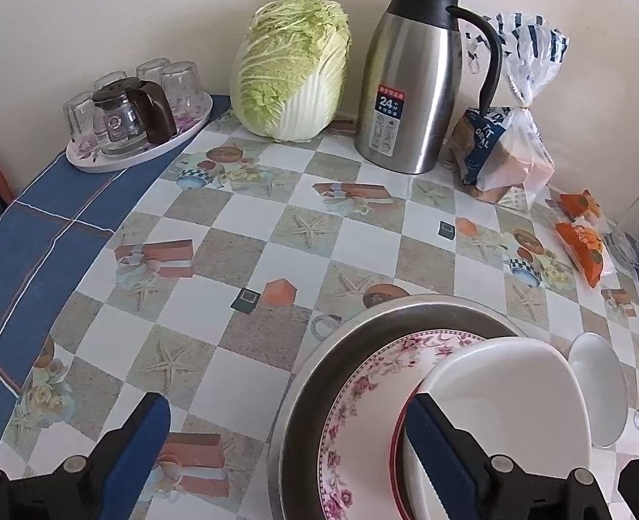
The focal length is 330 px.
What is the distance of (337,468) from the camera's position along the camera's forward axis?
169 mm

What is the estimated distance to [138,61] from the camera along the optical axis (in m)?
0.498

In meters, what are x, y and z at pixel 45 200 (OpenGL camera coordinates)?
(-0.411, 0.111, -0.364)

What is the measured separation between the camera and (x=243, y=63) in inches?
13.66

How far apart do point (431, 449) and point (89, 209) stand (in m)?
0.450

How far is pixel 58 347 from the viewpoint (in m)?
0.235

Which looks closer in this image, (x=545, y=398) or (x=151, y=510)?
(x=545, y=398)

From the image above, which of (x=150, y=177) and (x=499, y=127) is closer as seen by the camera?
(x=499, y=127)

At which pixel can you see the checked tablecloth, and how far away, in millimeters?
[234, 241], 330 millimeters

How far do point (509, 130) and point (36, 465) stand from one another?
24.37 inches

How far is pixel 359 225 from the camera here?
0.358m

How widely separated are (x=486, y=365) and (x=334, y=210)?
0.257m

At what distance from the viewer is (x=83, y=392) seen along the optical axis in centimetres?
21.4

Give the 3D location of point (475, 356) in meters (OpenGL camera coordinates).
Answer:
(0.075, -0.043, -0.137)

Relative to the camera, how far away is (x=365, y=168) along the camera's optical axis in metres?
0.430

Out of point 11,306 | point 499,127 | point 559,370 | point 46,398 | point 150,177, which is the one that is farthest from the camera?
point 150,177

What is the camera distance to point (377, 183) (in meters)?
0.410

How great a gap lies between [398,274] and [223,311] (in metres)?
0.174
